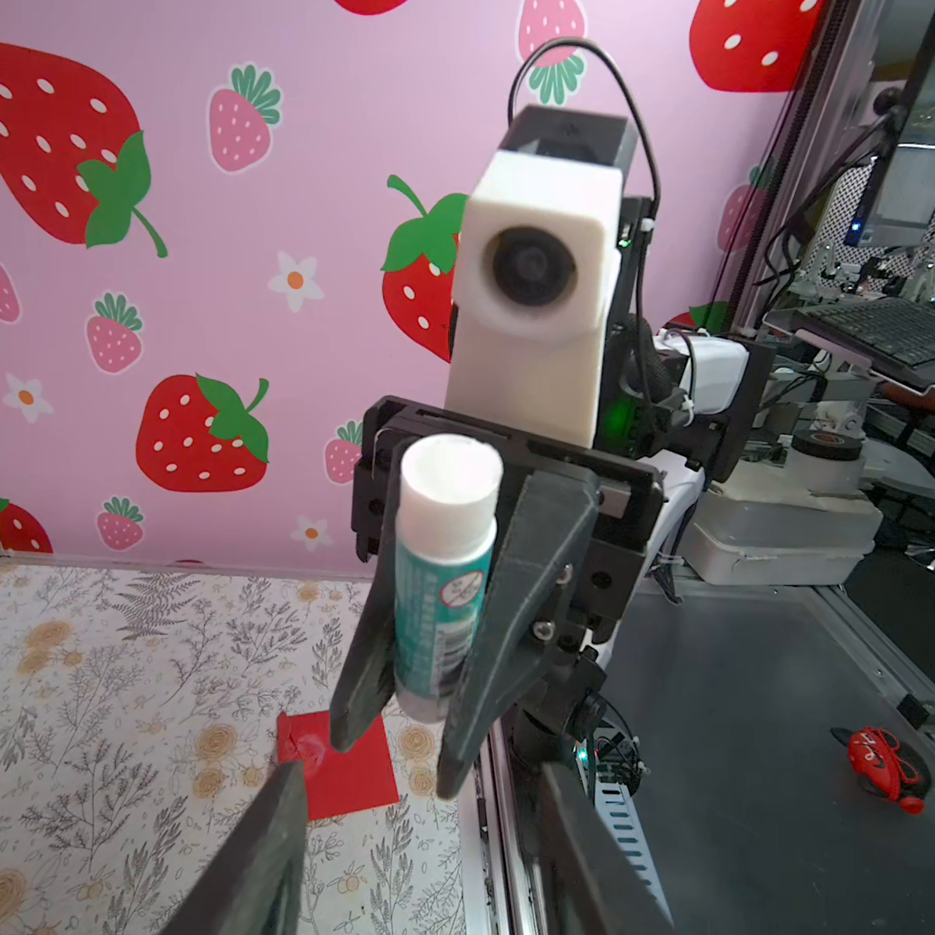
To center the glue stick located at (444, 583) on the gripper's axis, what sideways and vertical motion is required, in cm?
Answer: Right 0.2cm, up 2.2cm
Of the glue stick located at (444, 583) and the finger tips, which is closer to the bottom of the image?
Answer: The finger tips
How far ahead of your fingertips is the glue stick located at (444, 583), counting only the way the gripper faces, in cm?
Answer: 2.6cm
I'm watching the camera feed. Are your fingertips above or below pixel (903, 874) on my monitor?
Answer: Above
